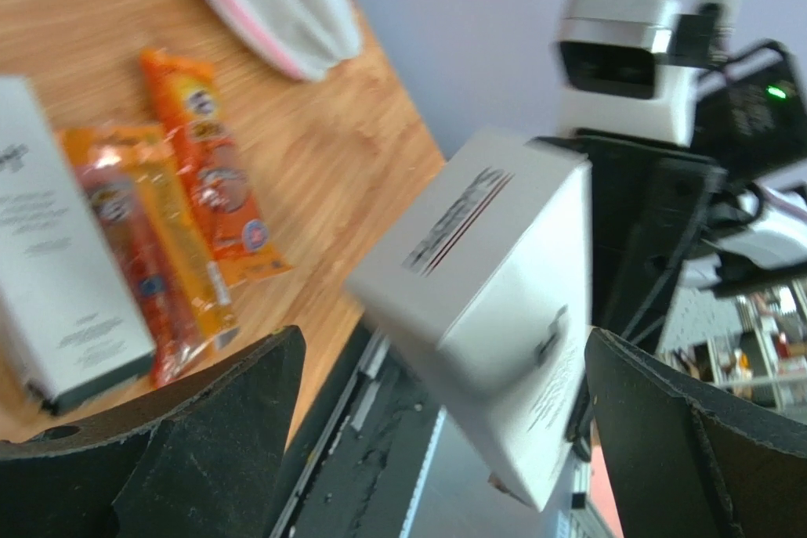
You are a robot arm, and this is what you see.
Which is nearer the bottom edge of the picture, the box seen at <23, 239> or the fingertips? the fingertips
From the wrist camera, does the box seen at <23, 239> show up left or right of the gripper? left
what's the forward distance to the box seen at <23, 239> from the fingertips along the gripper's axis approx. 93 mm
